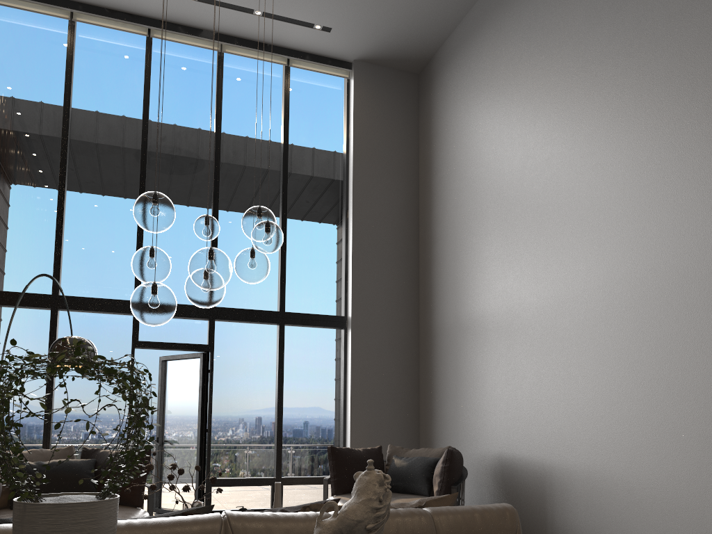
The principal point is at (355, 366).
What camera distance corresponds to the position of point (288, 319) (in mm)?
7630

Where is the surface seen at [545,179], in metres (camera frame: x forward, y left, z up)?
(5.63, -1.75, 1.73)

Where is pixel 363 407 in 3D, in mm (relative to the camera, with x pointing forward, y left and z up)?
(7680, -92, -526)

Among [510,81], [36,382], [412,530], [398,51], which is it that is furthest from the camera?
[398,51]

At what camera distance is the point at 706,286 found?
3.96 m

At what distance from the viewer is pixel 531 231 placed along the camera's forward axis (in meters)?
5.80

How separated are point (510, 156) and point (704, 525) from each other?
395cm

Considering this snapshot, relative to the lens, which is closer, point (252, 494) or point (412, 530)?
point (412, 530)

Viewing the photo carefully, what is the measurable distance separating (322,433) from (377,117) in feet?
14.0

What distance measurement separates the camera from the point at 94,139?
7159 millimetres

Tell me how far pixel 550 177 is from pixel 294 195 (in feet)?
11.6

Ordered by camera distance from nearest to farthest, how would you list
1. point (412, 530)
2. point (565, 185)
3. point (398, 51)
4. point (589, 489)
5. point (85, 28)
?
point (412, 530) < point (589, 489) < point (565, 185) < point (85, 28) < point (398, 51)

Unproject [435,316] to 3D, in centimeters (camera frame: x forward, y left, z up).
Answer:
(763, -100, 62)

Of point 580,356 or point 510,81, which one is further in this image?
point 510,81

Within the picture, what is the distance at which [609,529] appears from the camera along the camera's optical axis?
4686 millimetres

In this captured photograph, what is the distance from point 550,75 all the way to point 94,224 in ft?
16.9

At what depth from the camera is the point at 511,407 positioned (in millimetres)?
5990

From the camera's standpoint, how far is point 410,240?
26.7 feet

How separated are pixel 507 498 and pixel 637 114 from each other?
3.54 meters

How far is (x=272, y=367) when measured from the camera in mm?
7612

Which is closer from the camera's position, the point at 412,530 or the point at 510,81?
the point at 412,530

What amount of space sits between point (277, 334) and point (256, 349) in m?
0.32

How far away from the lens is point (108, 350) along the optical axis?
22.9 feet
